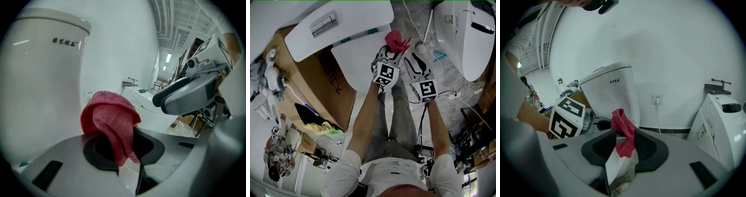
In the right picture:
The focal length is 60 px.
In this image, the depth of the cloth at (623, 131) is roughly 14.5 cm.
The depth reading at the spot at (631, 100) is 26.4 cm.
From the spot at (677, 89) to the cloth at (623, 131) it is 43.3 cm.
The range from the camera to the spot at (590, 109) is 14.7 cm.
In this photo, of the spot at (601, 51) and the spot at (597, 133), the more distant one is the spot at (601, 51).
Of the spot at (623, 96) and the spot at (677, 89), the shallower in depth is the spot at (623, 96).
